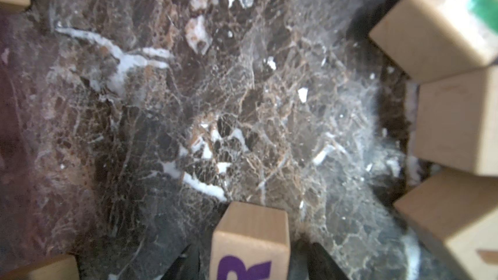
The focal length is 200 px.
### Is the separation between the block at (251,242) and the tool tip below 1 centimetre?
No.

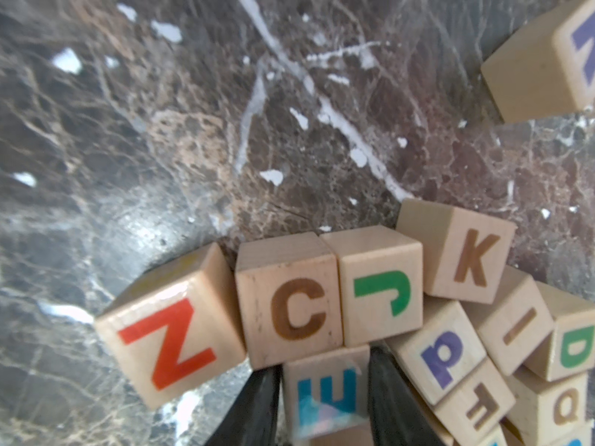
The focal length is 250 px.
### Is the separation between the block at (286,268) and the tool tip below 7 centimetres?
Yes.

